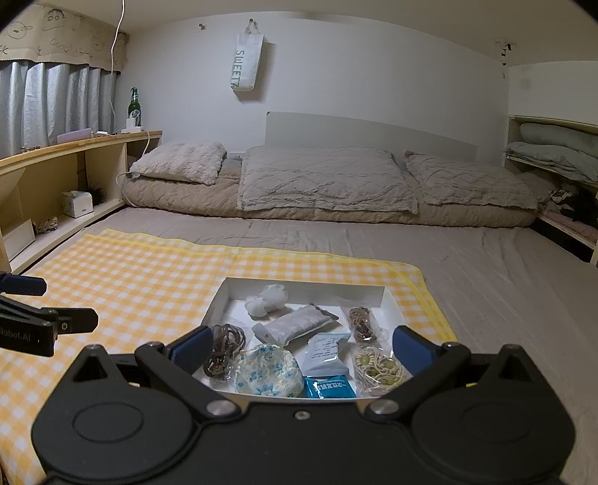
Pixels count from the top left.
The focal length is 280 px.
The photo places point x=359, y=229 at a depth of 98 cm.
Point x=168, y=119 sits 119 cm from the camera.
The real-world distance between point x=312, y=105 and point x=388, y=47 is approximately 53 cm.
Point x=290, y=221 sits 100 cm from the camera.
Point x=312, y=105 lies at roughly 121 cm from the camera.
